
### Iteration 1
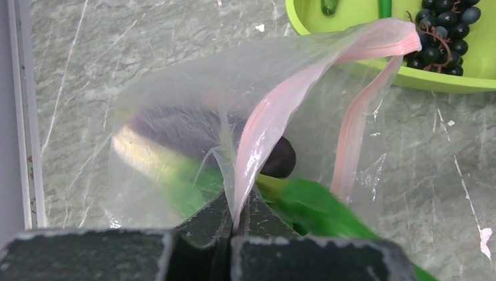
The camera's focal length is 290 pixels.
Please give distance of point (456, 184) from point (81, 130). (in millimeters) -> 464mm.
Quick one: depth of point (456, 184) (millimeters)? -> 313mm.

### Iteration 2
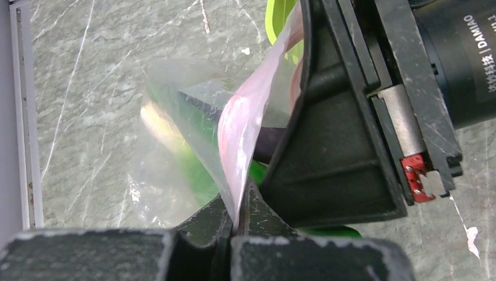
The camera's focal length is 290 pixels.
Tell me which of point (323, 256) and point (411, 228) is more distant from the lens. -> Point (411, 228).
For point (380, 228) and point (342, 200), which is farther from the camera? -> Point (380, 228).
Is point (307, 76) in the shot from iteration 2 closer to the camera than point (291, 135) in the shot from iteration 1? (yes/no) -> Yes.

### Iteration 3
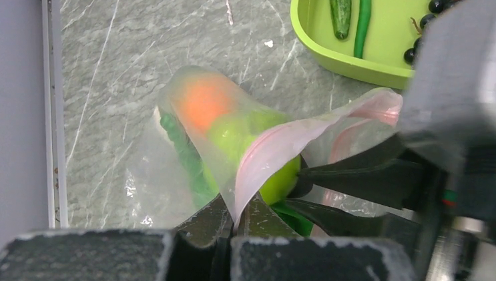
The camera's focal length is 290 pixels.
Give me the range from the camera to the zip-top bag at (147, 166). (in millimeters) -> 386mm.
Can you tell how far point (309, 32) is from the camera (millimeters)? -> 374mm.

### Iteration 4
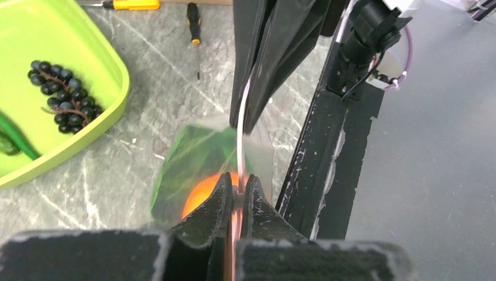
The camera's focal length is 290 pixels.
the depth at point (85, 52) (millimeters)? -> 513mm.
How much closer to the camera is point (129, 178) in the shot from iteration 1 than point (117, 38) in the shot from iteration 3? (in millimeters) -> 89mm.
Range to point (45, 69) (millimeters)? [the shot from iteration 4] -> 464mm.
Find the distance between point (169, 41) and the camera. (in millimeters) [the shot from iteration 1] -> 393mm.
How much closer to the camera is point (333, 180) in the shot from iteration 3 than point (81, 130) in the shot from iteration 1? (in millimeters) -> 202mm.
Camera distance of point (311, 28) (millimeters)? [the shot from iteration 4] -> 157mm.
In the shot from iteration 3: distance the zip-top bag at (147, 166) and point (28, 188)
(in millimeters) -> 193mm.
